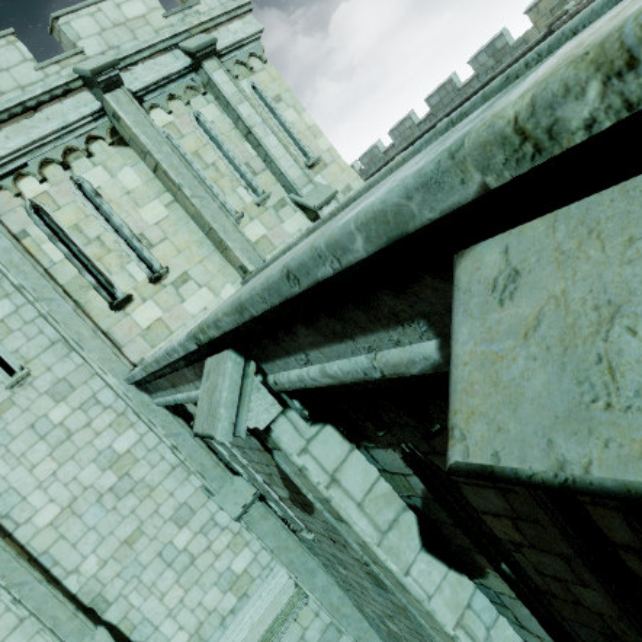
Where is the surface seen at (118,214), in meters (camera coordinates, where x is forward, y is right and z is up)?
(9.57, -4.23, 2.22)

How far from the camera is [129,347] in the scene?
9.18m

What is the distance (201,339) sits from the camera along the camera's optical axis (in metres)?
3.79

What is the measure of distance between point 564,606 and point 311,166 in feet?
35.1

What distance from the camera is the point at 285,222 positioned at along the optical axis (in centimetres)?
1141

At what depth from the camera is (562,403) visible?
1098 millimetres

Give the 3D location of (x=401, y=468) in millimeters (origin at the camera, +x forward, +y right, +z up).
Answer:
(3825, 654, -1205)

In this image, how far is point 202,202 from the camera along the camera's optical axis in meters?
9.89

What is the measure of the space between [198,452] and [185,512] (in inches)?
45.4

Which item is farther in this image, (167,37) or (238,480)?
(167,37)

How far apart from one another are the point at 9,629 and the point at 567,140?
9967mm

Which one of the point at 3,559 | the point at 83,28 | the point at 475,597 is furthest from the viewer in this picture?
the point at 83,28

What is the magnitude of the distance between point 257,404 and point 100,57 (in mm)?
9011

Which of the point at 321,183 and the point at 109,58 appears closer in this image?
the point at 109,58

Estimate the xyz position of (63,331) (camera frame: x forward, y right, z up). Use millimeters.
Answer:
(8152, -4583, -192)

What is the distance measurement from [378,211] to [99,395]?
337 inches

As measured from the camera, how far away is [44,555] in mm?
7788

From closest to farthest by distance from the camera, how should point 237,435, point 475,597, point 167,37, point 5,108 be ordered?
point 237,435
point 475,597
point 5,108
point 167,37

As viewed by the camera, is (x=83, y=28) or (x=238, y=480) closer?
(x=238, y=480)

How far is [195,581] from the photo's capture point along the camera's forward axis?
8681 mm

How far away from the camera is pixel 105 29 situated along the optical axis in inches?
389

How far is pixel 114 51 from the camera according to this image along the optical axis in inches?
390

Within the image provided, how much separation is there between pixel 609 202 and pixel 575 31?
11.4ft
